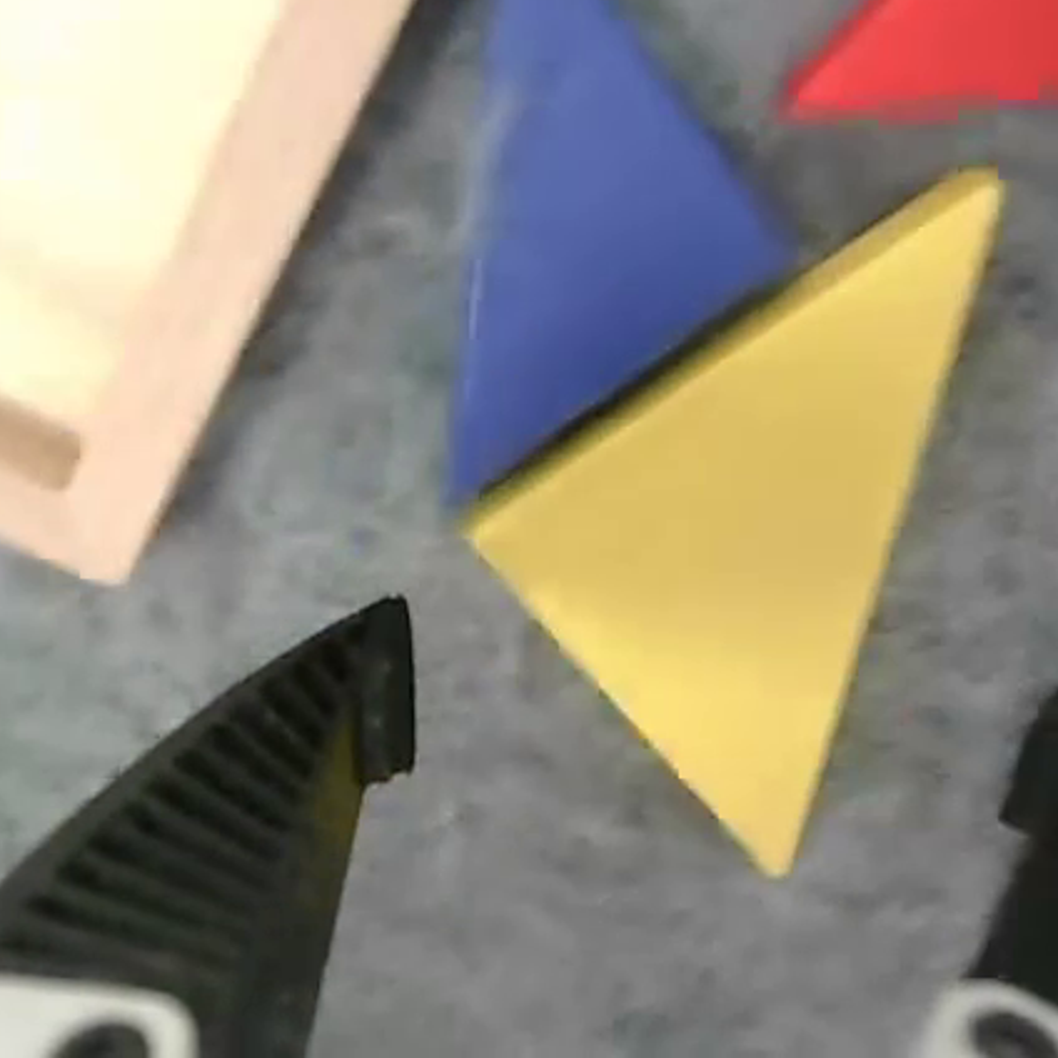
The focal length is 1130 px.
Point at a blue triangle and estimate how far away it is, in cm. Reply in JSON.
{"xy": [590, 210], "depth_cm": 11.9}
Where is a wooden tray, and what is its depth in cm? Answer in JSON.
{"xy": [218, 258], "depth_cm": 12.0}
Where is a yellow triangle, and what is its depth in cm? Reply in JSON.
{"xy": [757, 537], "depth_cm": 13.0}
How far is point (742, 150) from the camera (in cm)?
12.2
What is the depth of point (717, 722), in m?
0.142
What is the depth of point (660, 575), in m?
0.133
